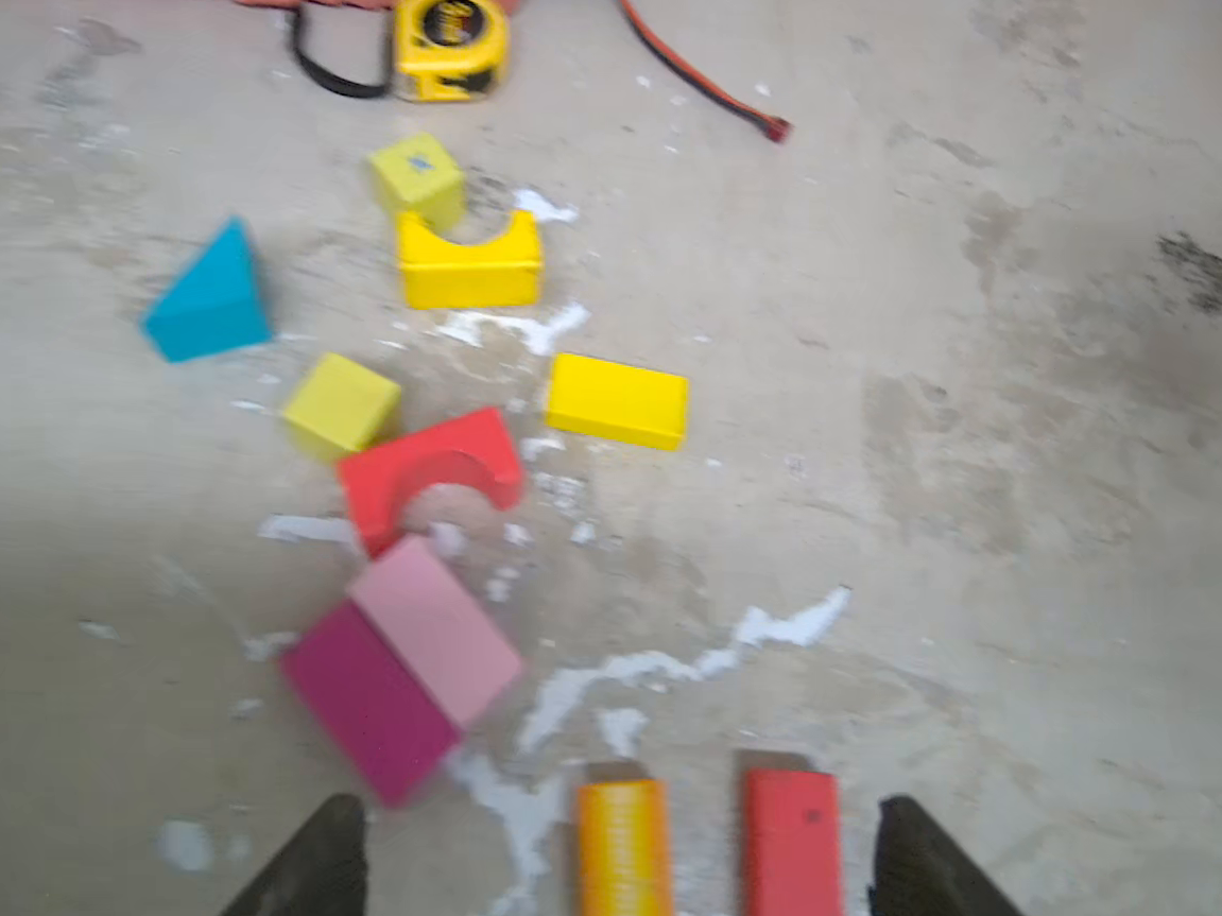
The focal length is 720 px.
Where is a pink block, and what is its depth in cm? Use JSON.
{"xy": [406, 591], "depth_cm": 25.0}
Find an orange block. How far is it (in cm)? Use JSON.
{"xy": [625, 852], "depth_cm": 22.9}
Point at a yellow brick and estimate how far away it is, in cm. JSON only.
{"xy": [612, 401], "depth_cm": 29.6}
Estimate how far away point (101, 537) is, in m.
0.254
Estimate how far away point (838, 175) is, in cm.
39.7
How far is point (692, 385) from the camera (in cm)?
32.3
